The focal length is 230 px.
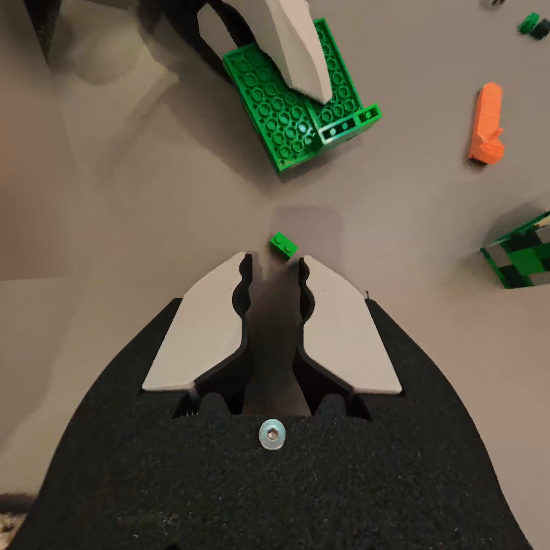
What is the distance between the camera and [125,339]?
0.13 metres

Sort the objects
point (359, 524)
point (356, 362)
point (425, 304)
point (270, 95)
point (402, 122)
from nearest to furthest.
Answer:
point (359, 524) → point (356, 362) → point (270, 95) → point (425, 304) → point (402, 122)

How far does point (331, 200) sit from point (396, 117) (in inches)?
3.47

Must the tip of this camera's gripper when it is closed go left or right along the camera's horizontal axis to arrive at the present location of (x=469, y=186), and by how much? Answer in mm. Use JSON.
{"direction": "right", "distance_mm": 143}

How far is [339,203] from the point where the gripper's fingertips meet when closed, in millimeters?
61

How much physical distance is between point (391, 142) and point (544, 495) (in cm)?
24.1

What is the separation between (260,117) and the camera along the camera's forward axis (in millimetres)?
126

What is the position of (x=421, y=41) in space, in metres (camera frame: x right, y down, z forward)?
(0.120, -0.193, 0.190)

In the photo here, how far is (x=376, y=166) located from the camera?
167 mm

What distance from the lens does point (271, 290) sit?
145 millimetres

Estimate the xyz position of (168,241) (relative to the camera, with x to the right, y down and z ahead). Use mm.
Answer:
(-67, -21, 145)

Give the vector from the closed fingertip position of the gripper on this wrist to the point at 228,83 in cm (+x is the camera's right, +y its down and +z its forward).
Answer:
(-3.4, -13.0, 2.5)

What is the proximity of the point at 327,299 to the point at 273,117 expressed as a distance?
10.3 centimetres

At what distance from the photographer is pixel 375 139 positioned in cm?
17.0

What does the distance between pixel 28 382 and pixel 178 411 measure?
13.0 centimetres

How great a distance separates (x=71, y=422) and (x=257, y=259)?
0.11 meters

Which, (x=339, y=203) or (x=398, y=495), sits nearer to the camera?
(x=398, y=495)

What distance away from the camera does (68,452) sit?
49 millimetres

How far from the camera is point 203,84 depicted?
16.7 cm

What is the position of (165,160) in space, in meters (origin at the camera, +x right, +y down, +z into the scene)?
(-0.073, -0.076, 0.154)

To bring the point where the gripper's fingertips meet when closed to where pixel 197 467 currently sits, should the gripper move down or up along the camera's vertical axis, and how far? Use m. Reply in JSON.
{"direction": "down", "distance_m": 0.047}

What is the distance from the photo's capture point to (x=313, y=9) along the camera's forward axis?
18.7 cm

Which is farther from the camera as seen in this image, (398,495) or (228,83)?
(228,83)

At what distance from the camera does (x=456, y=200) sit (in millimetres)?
167

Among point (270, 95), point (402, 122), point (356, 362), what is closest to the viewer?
point (356, 362)

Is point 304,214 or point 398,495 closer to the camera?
point 398,495

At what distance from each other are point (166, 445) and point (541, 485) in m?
0.22
